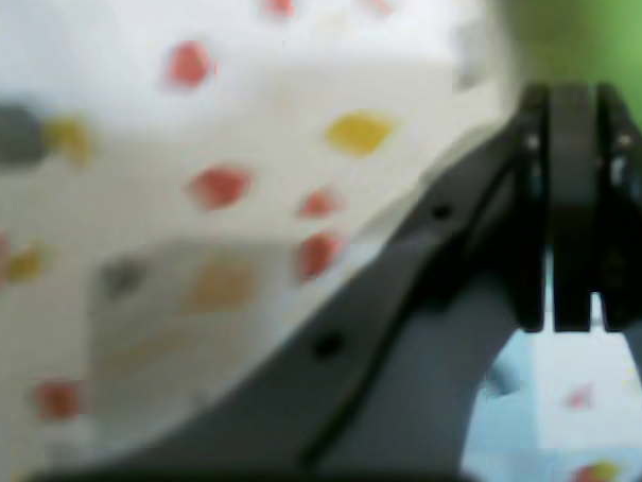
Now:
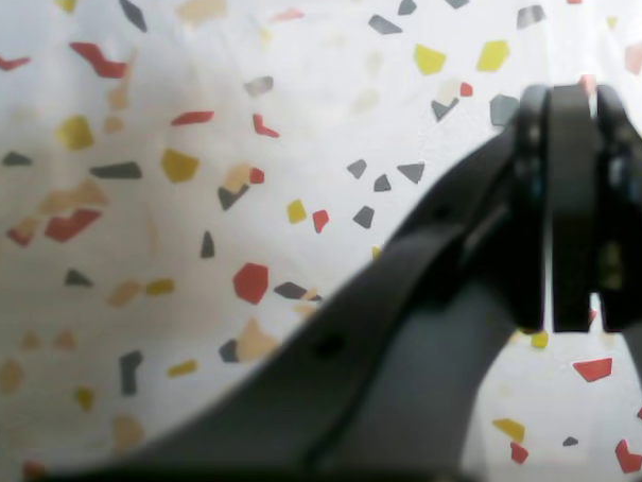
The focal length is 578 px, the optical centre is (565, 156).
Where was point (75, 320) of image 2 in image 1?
out of view
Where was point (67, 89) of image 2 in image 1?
out of view
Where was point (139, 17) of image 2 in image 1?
out of view
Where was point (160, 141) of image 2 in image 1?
out of view
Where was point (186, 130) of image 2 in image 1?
out of view
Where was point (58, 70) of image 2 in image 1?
out of view
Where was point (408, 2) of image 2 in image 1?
out of view
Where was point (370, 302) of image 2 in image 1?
on the gripper
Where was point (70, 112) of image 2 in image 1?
out of view
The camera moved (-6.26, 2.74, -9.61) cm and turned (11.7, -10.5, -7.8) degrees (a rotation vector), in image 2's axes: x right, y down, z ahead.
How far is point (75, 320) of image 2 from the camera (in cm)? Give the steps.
In image 1: out of view, so can't triangulate
Depth by eye ≈ 20.3 cm
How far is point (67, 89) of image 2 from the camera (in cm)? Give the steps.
In image 1: out of view, so can't triangulate
Depth by eye ≈ 20.9 cm
